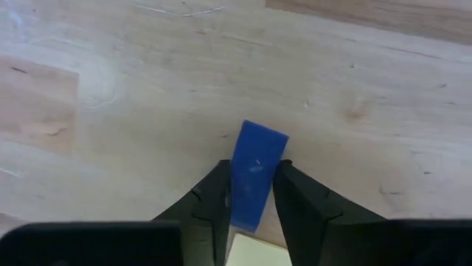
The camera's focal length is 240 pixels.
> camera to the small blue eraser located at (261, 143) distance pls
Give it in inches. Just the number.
3.5
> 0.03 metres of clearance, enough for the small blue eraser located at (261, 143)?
Yep
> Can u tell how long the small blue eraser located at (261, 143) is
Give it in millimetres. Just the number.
38
